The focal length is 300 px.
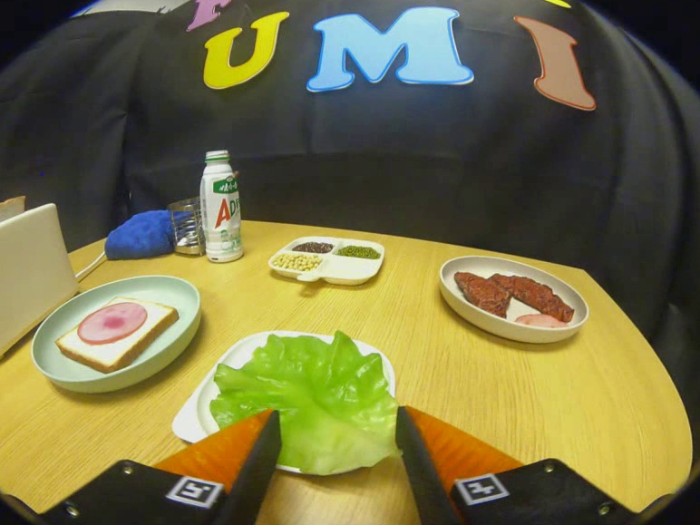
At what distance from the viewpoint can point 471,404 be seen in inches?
7.47

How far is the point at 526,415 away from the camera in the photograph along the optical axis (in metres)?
0.172

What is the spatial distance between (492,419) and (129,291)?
43.4 centimetres

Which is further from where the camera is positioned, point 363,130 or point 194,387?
point 363,130

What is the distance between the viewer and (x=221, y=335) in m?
0.270

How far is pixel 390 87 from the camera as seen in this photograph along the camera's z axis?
1.809ft

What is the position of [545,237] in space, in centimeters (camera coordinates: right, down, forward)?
(38.8, -7.1, 50.1)

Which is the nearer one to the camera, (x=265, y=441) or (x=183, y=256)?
(x=265, y=441)

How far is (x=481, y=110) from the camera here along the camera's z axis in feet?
1.600

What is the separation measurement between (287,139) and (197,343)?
0.628m

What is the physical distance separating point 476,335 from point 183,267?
447 mm

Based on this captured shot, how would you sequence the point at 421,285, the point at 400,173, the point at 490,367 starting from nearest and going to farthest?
the point at 490,367 < the point at 421,285 < the point at 400,173

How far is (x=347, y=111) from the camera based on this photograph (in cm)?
61.0

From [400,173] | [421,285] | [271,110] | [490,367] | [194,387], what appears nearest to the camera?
[194,387]

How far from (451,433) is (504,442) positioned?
0.098 metres

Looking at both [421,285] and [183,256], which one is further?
[183,256]

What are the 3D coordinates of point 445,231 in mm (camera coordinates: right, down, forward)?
(195, -76, 585)

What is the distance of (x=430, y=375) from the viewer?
8.86 inches

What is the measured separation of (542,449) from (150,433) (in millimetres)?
283

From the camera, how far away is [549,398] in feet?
0.609

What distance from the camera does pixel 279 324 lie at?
0.296 metres

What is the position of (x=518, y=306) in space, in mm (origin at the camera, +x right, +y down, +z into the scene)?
(213, 58, 329)

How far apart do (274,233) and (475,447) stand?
24.17 inches
